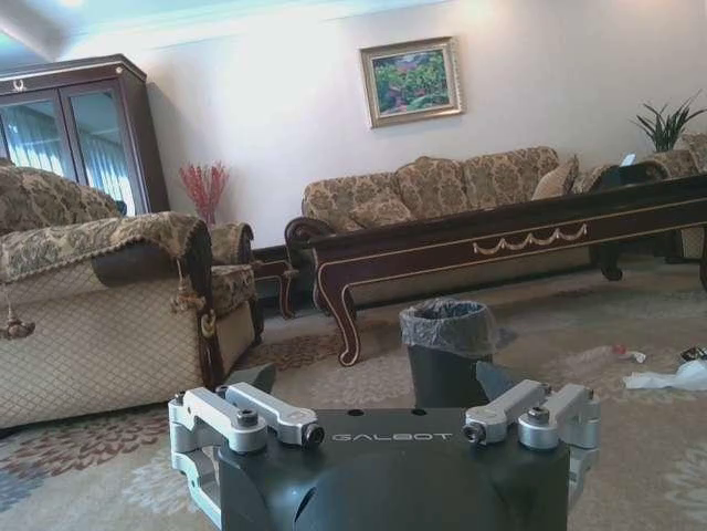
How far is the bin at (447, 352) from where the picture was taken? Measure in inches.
Around 40.1 inches
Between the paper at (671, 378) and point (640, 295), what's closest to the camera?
The paper at (671, 378)
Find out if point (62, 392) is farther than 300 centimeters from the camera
No
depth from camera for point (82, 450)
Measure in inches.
Around 50.1 inches
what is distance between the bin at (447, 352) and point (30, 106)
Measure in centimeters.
Around 365.1 centimeters
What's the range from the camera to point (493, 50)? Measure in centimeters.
Around 363.7 centimeters
